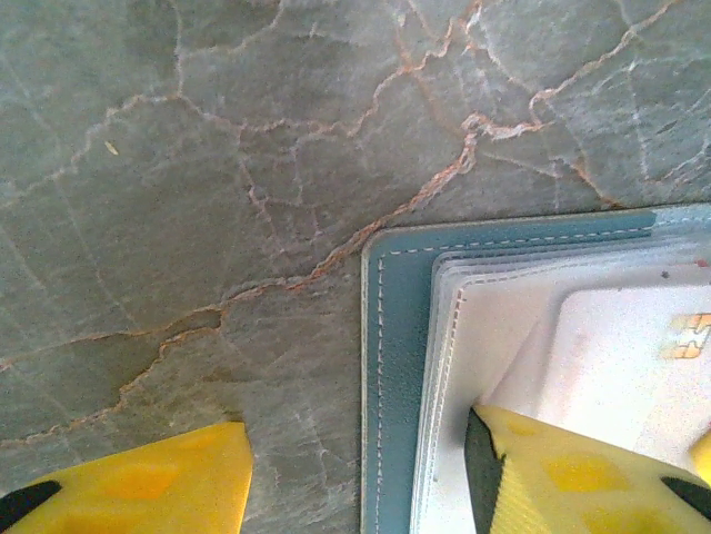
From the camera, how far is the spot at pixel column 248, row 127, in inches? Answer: 2.6 in
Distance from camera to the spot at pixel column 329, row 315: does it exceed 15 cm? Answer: No
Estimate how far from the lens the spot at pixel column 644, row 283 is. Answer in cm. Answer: 8.2 cm
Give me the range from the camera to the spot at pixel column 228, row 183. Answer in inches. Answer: 2.7 in
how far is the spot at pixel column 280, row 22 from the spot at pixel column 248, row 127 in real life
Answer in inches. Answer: 0.6 in
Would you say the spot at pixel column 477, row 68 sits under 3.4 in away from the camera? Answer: Yes
